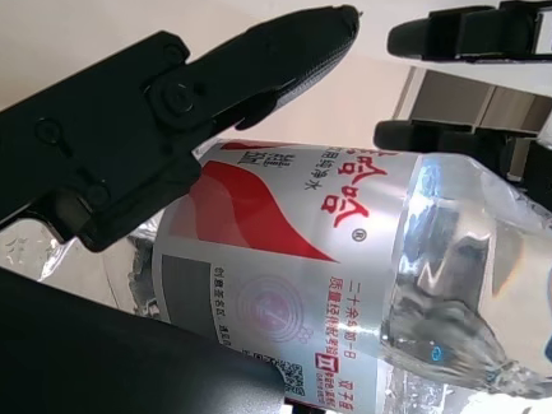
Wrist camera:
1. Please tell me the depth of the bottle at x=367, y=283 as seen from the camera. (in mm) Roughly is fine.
85 millimeters from the camera.
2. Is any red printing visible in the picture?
Yes, there is red printing on the label.
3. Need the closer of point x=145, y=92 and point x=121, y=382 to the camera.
Point x=121, y=382 is closest.
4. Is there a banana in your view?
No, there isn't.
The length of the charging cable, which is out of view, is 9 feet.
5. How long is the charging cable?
The charging cable is 9 feet long.
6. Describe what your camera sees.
A clear plastic bottle with a white and red label carrying Chinese text lies across the middle of the view. Black gripper parts reach in from the left, and more dark mechanical parts show at the upper right. The background is a pale, plain surface with a grey and brown patch near the right side.
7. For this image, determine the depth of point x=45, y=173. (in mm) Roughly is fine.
It's roughly 74 millimeters from the lens.
